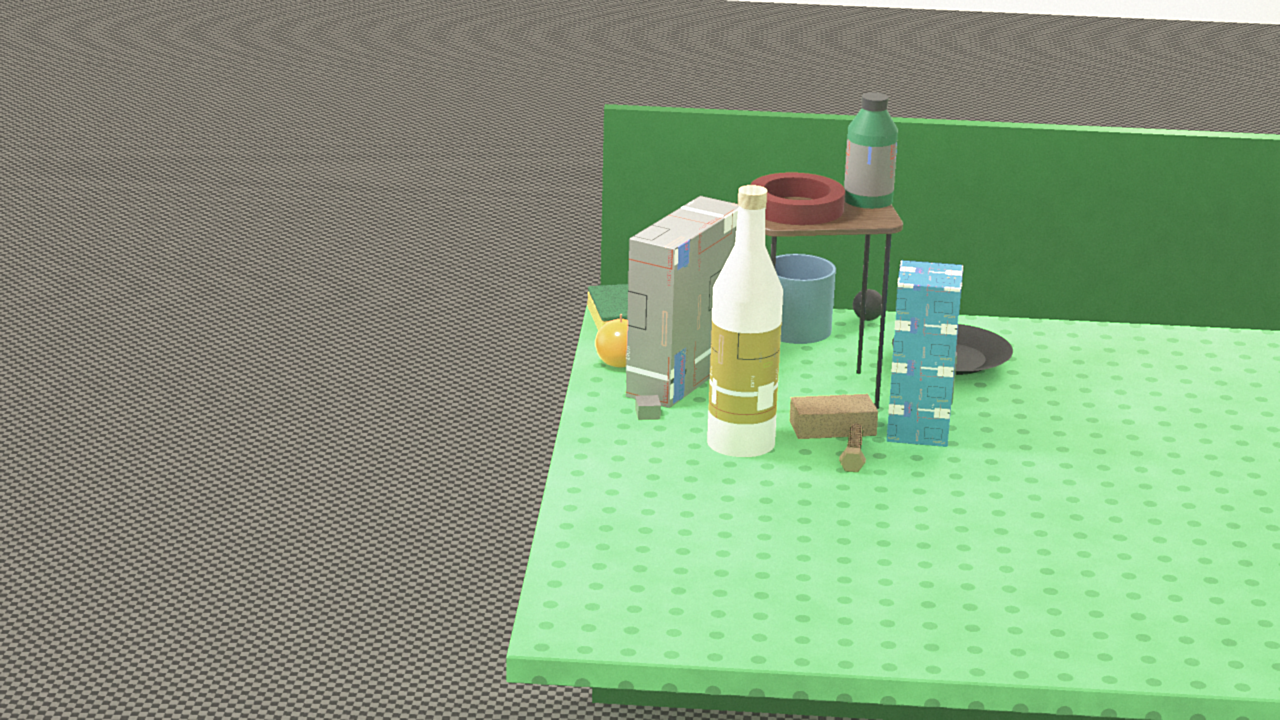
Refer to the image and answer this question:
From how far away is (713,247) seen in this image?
2844 millimetres

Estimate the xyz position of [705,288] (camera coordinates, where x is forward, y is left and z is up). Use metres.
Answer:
(2.850, -0.076, 0.083)

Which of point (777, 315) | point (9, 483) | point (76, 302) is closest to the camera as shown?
point (777, 315)

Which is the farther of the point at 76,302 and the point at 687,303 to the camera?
the point at 76,302

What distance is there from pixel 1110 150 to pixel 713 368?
0.903 m

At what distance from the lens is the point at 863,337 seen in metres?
2.923

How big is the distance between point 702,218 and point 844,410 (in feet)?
0.925

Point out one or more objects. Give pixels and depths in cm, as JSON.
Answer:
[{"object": "box", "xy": [832, 415], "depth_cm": 276.7}]

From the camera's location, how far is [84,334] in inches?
196.74

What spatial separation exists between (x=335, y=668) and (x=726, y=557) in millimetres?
1466

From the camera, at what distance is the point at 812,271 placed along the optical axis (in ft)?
10.062

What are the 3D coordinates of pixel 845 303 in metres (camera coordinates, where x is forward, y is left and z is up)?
(3.471, -0.290, 0.080)

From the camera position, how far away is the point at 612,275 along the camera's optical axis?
3.478 meters

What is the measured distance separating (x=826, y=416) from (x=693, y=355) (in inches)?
7.45

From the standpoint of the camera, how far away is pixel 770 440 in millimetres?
2738

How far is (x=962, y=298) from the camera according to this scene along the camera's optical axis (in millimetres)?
3455

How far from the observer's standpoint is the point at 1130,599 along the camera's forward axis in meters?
2.456

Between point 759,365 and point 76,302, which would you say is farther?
point 76,302
